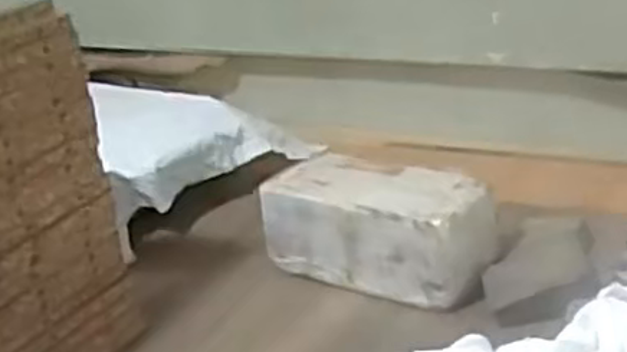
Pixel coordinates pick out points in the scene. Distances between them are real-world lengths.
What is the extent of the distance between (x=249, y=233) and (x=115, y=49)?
517 mm

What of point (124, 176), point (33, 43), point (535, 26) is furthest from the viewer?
point (535, 26)

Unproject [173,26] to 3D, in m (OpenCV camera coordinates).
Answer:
(-0.213, -0.229, 1.442)

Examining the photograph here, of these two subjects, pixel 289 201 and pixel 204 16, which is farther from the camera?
pixel 204 16

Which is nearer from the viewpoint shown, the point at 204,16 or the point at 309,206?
the point at 309,206

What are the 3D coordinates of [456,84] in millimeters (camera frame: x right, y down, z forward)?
(200, -129, 1285)

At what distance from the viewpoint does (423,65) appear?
50.99 inches

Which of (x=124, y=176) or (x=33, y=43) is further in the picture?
(x=124, y=176)

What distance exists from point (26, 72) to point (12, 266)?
15.7 cm

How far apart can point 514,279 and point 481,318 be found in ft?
0.16

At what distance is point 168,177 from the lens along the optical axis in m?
1.10

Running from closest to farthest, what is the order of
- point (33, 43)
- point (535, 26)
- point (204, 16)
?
1. point (33, 43)
2. point (535, 26)
3. point (204, 16)

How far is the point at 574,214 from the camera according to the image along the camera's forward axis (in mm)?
1001

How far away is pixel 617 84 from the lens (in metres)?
1.19

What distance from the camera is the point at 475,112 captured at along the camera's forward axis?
1285 mm

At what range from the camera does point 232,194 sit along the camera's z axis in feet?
3.81

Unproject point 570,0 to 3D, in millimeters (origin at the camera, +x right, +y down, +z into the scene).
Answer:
(336, -230, 1186)

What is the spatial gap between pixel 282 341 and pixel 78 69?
30.5 centimetres

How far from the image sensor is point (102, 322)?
0.88 meters

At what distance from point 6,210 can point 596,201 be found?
2.022ft

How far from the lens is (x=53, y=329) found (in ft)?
2.74

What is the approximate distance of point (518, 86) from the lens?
1248 mm

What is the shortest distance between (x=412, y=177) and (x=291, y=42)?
0.50 m
